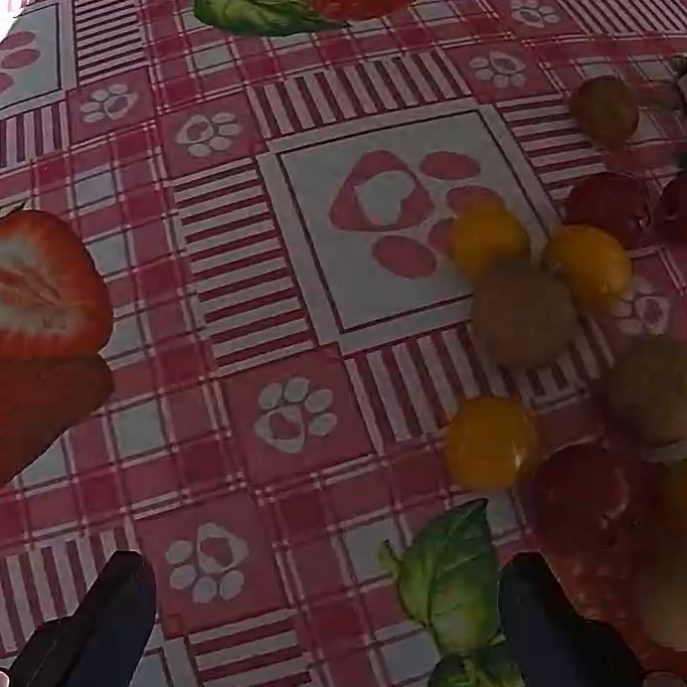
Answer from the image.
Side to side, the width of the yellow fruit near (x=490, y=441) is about 2 centimeters.
